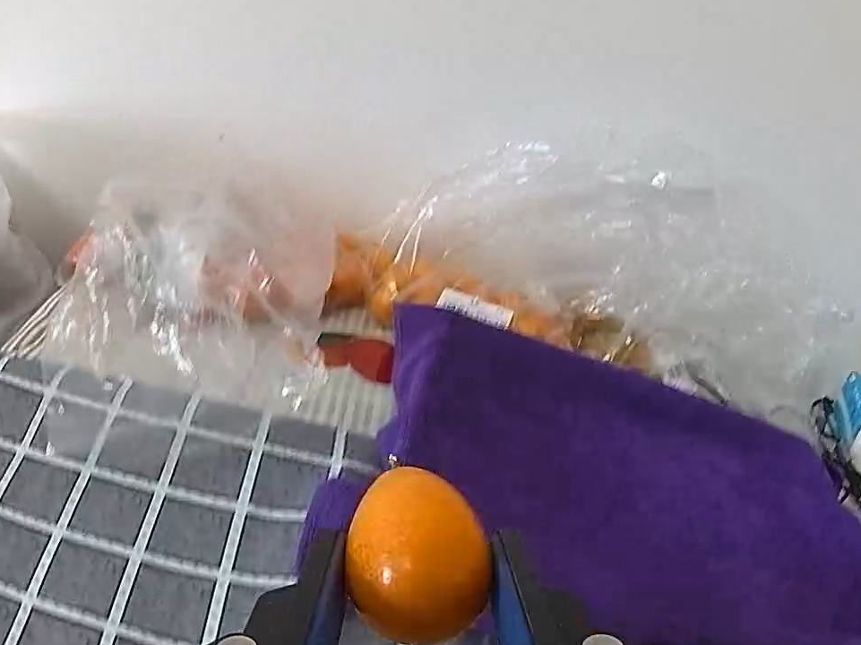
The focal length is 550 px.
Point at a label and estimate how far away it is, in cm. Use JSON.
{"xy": [458, 302], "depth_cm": 40.9}
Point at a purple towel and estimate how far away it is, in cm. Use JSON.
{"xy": [696, 528], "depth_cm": 31.9}
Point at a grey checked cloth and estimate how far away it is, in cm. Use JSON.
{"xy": [55, 520], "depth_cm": 21.9}
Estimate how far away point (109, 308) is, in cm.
29.0
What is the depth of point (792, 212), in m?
0.437
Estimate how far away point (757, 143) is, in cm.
40.3
